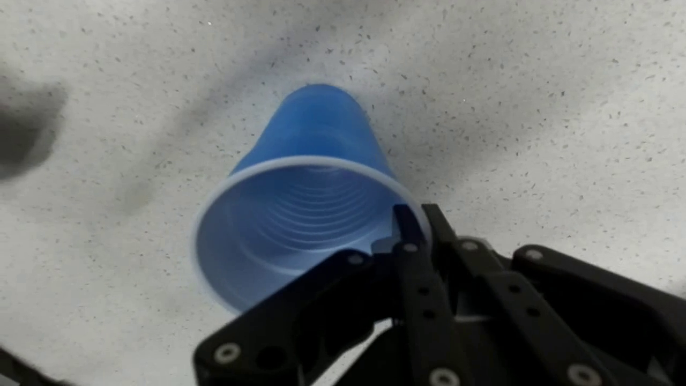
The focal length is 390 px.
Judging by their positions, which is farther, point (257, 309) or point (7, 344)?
point (7, 344)

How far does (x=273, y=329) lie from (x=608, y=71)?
22.5 centimetres

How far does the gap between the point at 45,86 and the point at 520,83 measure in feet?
0.906

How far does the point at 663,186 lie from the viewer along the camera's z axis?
0.830 feet

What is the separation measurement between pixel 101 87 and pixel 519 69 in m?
0.240

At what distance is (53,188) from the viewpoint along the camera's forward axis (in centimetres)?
27.3

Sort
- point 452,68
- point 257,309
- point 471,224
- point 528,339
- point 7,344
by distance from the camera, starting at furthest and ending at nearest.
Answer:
1. point 7,344
2. point 471,224
3. point 452,68
4. point 257,309
5. point 528,339

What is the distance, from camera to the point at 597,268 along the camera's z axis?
0.372ft

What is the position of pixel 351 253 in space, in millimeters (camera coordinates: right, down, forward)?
(2, 19, 122)

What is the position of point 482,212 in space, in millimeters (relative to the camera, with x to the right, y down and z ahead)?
(94, 13, 270)

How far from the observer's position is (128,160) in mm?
258

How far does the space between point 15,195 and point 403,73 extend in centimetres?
28.0

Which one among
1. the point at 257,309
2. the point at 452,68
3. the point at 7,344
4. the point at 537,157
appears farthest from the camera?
the point at 7,344

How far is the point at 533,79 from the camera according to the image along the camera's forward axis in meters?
0.219

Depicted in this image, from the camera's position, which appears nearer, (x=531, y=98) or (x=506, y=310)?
(x=506, y=310)

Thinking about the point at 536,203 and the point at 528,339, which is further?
the point at 536,203

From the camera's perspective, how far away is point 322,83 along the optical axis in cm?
22.5

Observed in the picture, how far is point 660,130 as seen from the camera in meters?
0.233

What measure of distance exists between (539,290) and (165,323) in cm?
33.3

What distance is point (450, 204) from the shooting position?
26.8cm

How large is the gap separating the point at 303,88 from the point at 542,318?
17.7 centimetres

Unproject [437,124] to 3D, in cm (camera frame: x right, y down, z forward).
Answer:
(5.5, -4.1, 23.6)

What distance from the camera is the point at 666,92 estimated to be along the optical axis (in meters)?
0.220
